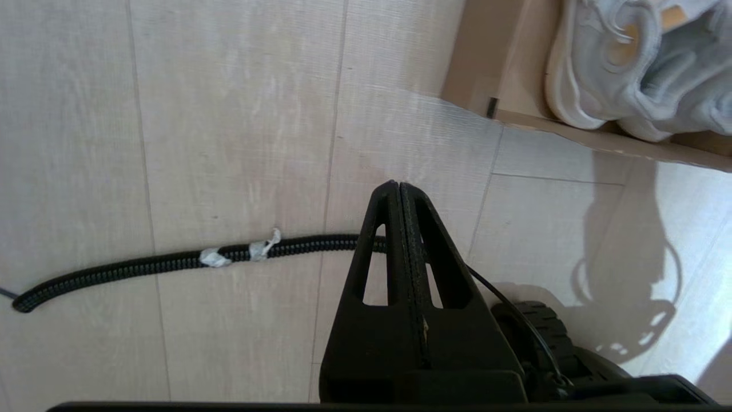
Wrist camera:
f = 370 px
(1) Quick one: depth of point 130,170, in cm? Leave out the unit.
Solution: 41.2
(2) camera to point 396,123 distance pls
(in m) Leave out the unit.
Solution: 0.435
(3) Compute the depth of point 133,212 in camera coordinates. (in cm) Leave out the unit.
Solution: 43.3
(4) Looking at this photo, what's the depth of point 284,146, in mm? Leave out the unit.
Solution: 427
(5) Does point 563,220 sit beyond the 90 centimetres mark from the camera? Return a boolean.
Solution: false
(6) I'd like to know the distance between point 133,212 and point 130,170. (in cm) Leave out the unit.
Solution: 5.3
